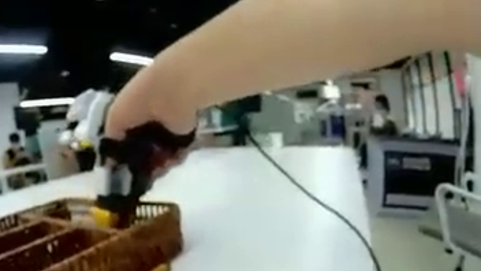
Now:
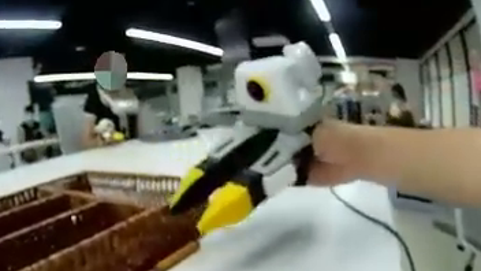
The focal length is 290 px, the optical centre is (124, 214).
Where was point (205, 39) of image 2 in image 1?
hidden
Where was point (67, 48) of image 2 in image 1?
[52, 73]
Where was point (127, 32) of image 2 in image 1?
[111, 56]
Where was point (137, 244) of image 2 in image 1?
[107, 268]
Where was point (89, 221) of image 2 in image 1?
[63, 246]
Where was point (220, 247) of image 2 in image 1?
[191, 268]
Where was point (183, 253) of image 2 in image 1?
out of view
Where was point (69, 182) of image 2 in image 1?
[48, 209]
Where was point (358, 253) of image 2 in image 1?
[330, 267]
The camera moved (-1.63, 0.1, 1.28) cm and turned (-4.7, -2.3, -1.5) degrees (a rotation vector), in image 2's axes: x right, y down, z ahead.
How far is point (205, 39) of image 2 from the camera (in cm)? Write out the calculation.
Match in image 1: hidden, so can't triangulate
Depth by eye ~ 376.1 cm
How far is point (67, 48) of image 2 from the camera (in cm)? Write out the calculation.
Match in image 1: (52, 73)
Lens distortion: too large to triangulate
Depth by eye ~ 392.9 cm
